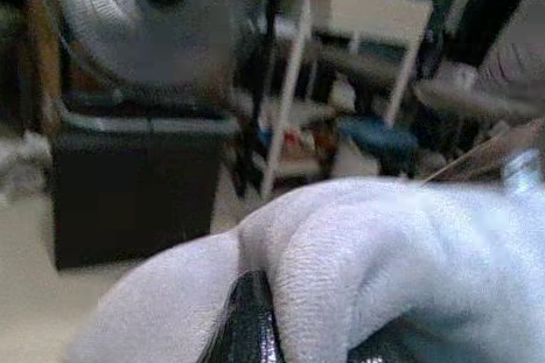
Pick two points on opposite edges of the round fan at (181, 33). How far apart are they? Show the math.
True size: about 38.8 cm
Edge pixels: (63, 33), (256, 33)
Size in the image = 256 - 63 = 193 px
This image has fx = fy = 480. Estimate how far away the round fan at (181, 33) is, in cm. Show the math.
Depth = focal length * true size / size in the image = 480 * 38.8 / 193 = 96.5 cm
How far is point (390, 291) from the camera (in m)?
0.072
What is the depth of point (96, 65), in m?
0.950
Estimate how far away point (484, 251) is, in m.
0.093
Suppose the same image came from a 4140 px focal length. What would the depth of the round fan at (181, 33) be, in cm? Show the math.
Depth = focal length * true size / size in the image = 4140 * 38.8 / 193 = 832.3 cm
